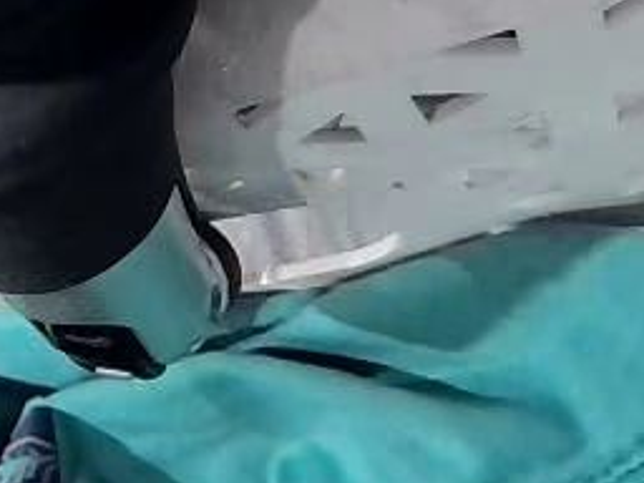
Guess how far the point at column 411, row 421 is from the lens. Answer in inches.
5.3 in
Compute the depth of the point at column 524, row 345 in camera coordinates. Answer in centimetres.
13.1 cm
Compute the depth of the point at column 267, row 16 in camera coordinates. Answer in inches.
3.2 in
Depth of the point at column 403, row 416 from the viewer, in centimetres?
13.5 cm
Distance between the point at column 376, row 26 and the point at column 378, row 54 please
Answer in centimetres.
0.3 cm
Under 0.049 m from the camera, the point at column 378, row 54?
nope
